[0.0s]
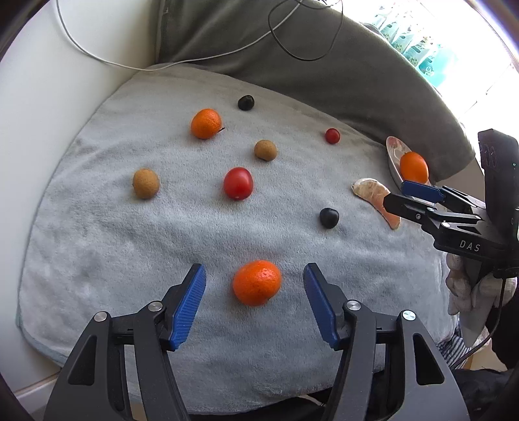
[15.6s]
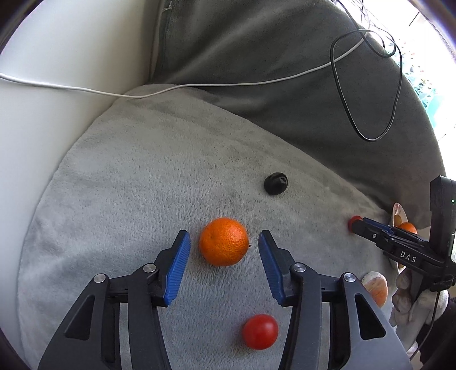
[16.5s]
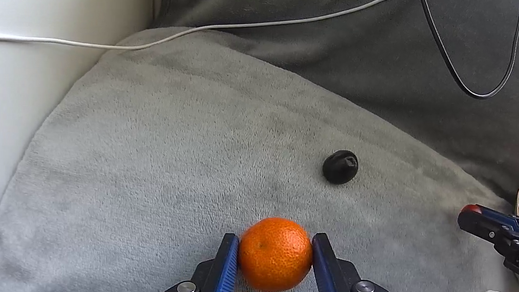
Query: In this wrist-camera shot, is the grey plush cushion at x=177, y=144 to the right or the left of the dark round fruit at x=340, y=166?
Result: Left
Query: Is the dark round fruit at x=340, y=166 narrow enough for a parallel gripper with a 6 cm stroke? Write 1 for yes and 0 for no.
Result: 1
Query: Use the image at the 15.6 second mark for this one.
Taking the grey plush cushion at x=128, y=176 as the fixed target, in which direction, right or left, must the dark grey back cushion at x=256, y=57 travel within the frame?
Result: Left
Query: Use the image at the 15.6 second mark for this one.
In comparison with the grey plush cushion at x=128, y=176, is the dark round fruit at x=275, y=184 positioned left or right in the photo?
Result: Right
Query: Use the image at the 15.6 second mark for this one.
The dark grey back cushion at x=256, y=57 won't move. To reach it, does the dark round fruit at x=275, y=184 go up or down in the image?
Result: Up
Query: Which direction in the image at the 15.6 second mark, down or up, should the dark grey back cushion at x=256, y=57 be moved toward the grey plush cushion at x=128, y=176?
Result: Down
